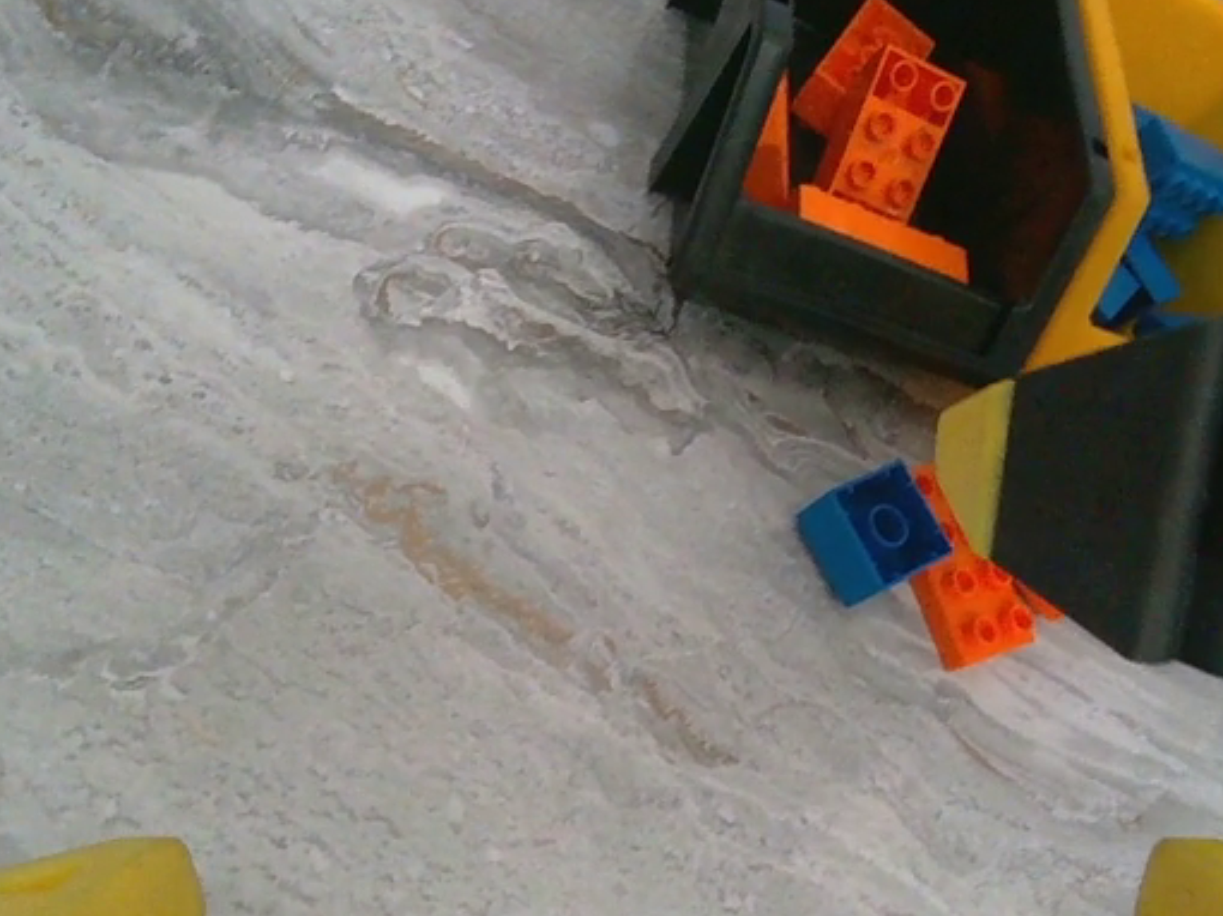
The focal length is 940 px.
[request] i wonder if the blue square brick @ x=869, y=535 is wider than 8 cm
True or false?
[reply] False.
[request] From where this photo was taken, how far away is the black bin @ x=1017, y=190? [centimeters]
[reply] Estimated at 30.5 cm.
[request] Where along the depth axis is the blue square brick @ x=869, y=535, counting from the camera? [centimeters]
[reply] 26.7 cm, roughly.
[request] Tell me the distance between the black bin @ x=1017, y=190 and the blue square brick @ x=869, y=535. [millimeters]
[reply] I'd say 132 mm.
